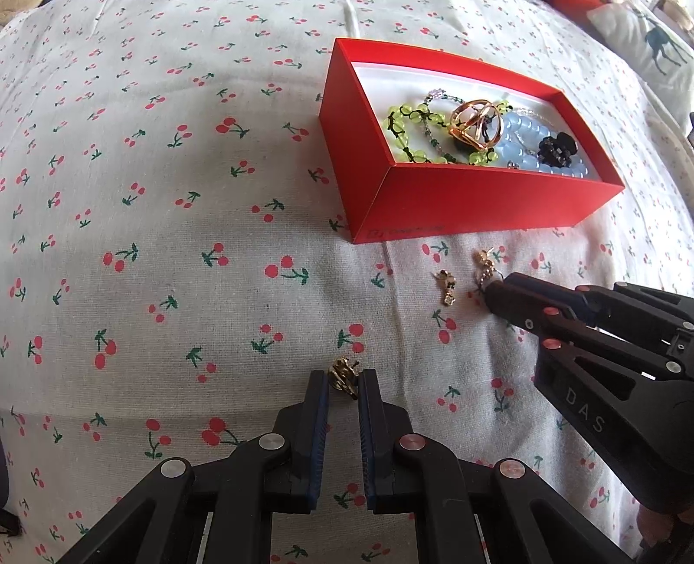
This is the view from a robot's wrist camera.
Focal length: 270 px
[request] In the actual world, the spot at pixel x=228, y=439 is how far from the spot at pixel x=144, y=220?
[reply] The straight-line distance between the spot at pixel x=228, y=439 and the spot at pixel x=144, y=220 is 11 centimeters.
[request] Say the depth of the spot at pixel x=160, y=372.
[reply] The z-distance from the camera to the spot at pixel x=160, y=372 is 11 centimeters.
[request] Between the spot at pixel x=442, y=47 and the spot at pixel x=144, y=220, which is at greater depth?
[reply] Of the spot at pixel x=442, y=47 and the spot at pixel x=144, y=220, the one sitting further away is the spot at pixel x=442, y=47.
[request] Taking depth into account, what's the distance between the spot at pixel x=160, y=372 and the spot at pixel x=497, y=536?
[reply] The segment joining the spot at pixel x=160, y=372 and the spot at pixel x=497, y=536 has a length of 13 centimeters.
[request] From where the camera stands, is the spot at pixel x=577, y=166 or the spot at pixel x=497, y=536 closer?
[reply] In this photo, of the spot at pixel x=577, y=166 and the spot at pixel x=497, y=536, the one closer to the camera is the spot at pixel x=497, y=536.
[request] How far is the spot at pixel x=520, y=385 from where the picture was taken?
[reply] The spot at pixel x=520, y=385 sits 14 centimeters from the camera.
